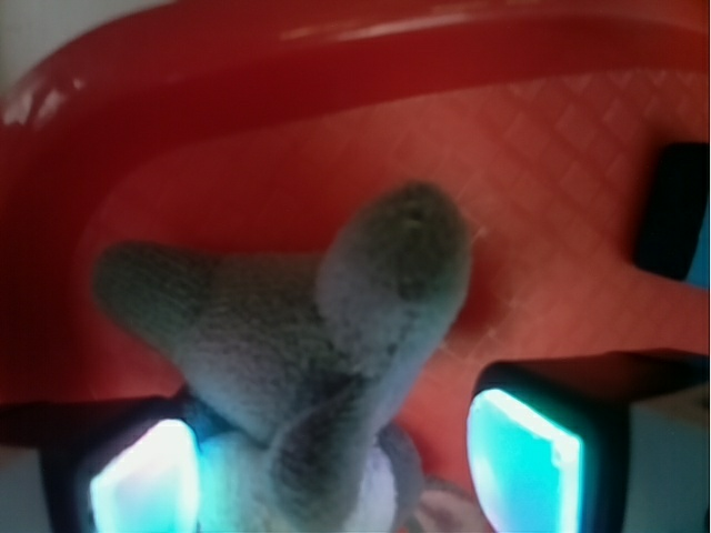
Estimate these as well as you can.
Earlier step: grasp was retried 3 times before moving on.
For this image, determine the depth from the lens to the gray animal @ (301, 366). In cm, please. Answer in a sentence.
It's roughly 5.2 centimetres from the lens.
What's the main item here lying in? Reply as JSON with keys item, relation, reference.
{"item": "gray plush toy", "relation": "in", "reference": "red tray"}
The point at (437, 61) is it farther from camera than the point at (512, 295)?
Nope
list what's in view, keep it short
plush toy, red tray, two gripper fingers, black and blue object
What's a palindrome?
A palindrome is a word or phrase that reads the same forwards and backwards, like "level".
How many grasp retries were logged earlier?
3 retries
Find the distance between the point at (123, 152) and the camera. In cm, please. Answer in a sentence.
That's 6.2 centimetres.
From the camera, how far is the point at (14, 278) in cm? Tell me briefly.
Depth: 6.2 centimetres.
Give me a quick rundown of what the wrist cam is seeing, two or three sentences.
A gray plush toy lies in a red tray with a textured bottom. Two dark gripper fingers with bright cyan glowing pads come in from the lower left and lower right. A black and blue object is partly visible at the right edge.
